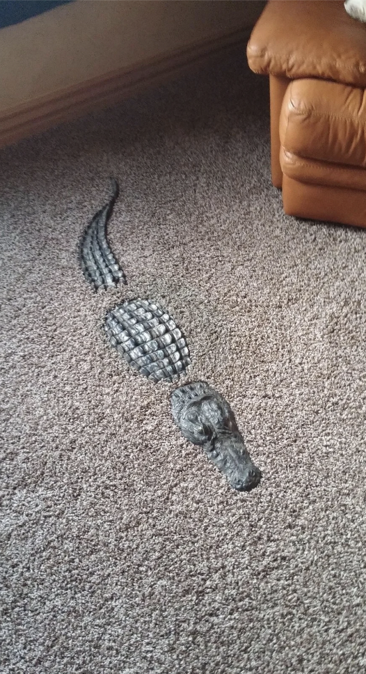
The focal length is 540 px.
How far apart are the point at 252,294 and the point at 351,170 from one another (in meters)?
0.48

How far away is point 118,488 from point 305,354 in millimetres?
652

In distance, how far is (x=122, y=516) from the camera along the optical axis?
129 cm

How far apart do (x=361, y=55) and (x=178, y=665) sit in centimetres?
162

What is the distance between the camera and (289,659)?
3.53 feet

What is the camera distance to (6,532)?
4.25 ft

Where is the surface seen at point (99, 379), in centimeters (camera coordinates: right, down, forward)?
(-24, 12, 157)

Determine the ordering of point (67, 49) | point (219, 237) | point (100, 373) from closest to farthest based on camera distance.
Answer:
point (100, 373) < point (219, 237) < point (67, 49)

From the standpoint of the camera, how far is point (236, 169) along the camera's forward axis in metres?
2.13

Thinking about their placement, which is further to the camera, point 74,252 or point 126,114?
point 126,114

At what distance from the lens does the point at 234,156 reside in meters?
2.19

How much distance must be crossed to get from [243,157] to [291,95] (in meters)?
0.61

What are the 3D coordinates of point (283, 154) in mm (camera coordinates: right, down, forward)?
(326, -590, 1734)

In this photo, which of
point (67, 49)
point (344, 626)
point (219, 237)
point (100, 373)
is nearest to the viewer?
point (344, 626)

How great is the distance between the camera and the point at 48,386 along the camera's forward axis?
157cm

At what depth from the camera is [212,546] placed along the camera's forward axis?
4.05 feet

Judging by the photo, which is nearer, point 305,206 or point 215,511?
point 215,511

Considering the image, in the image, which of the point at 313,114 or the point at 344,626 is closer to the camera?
the point at 344,626

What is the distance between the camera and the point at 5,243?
1.97m

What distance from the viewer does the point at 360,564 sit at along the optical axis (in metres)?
1.19

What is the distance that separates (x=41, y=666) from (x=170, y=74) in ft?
8.24

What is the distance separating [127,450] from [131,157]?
134 cm

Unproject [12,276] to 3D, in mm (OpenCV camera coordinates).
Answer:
(-592, -212, 1862)
